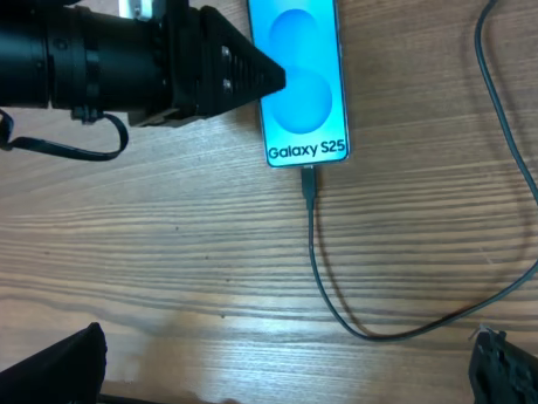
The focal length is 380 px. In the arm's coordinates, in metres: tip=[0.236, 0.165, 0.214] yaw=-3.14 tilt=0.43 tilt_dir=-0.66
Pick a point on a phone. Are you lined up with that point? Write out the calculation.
Phone: pixel (294, 24)
Spot straight below the gripper: (387, 209)
Offset right in the image ~ -0.078 m
Offset up in the image ~ 0.144 m
Image right, in the arm's axes = (cos(yaw), sin(yaw)) = (cos(-3.14), sin(-3.14)) = (-1.000, -0.002)
Image up, in the arm's axes = (-sin(yaw), cos(yaw)) = (0.002, -1.000)
Move = offset right * image right + offset up * image up = -0.078 * (-1.000, -0.002) + 0.144 * (0.002, -1.000) = (0.078, -0.144) m
Goal = tip + move = (0.236, 0.165) + (0.078, -0.144) = (0.314, 0.021) m
Length of the move = sqrt(0.078**2 + (-0.144)**2) = 0.164 m
Lined up (within 0.02 m)? 0.164 >= 0.02, so no
